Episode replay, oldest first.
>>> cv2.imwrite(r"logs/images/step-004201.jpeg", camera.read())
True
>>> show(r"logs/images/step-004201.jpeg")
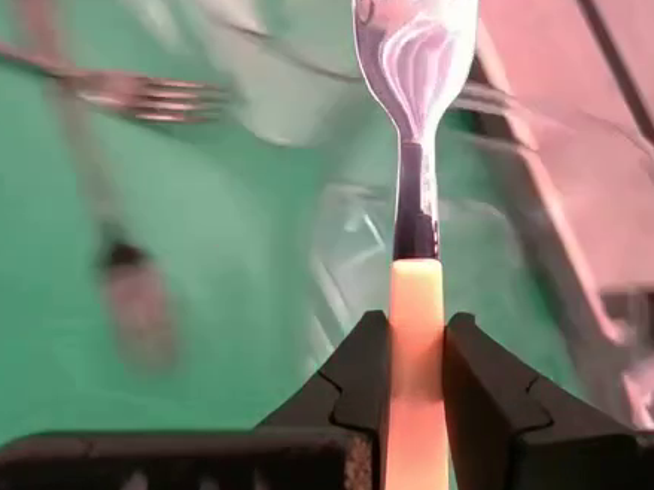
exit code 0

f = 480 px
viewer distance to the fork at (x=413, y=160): 95mm
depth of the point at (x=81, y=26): 271mm
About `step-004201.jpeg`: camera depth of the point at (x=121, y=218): 257mm
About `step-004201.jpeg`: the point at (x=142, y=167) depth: 265mm
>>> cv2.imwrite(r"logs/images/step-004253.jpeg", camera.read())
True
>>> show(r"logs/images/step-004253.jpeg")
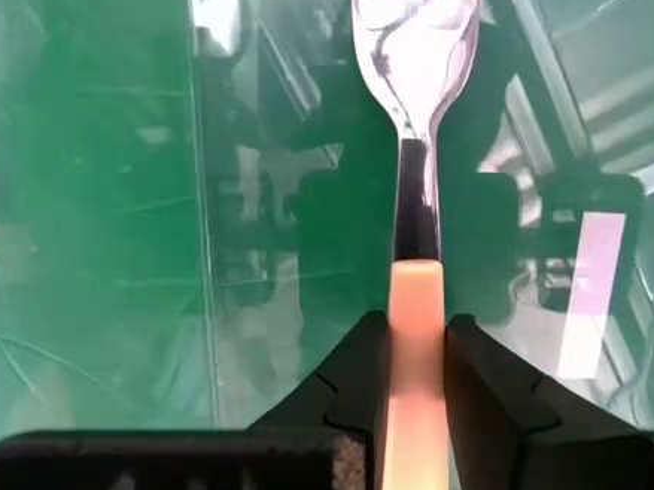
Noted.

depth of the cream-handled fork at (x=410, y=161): 92mm
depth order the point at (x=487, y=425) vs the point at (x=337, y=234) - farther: The point at (x=337, y=234)
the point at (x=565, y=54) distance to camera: 94mm
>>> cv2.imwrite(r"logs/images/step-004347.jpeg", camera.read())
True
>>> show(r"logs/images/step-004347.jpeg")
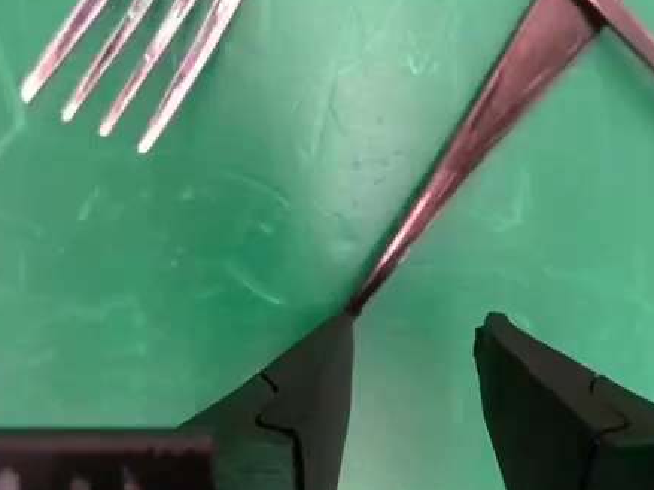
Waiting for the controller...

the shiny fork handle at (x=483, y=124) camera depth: 117mm
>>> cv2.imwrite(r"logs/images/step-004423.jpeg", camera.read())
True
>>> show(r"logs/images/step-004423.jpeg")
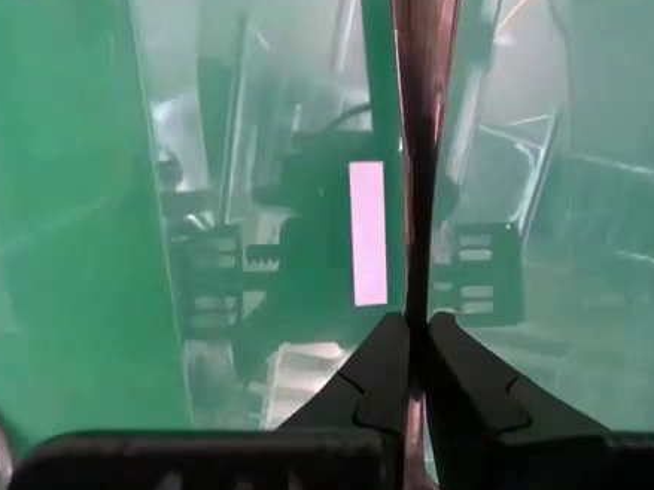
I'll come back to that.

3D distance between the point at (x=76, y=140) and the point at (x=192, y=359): 71mm
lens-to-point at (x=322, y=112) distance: 139mm
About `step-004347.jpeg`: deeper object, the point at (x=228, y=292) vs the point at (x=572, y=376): The point at (x=228, y=292)
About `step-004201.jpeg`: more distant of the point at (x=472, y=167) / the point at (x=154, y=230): The point at (x=472, y=167)
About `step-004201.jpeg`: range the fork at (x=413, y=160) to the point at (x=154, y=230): 196mm
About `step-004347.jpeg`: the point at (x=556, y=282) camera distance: 128mm
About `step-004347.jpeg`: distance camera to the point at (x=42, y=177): 109mm
